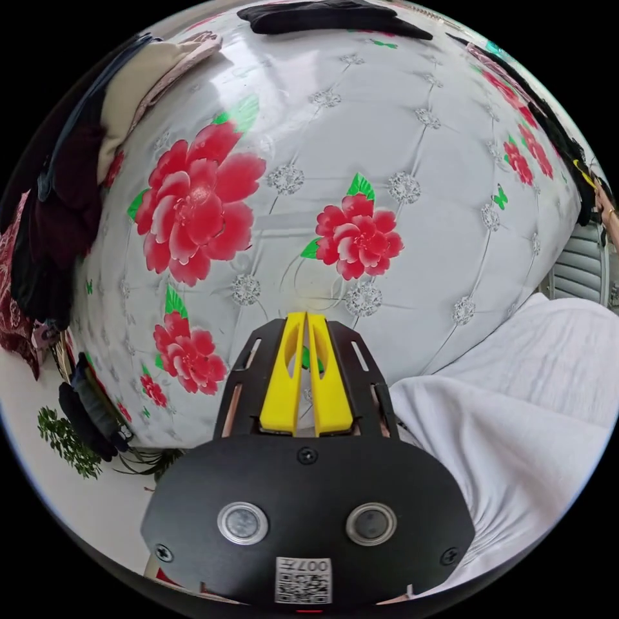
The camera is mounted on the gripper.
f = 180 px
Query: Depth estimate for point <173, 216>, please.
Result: 7.0 inches
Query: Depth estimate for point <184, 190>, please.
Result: 6.6 inches
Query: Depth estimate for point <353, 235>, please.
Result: 6.8 inches
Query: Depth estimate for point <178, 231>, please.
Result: 7.2 inches
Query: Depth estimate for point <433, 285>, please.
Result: 6.9 inches
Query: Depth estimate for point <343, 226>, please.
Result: 6.7 inches
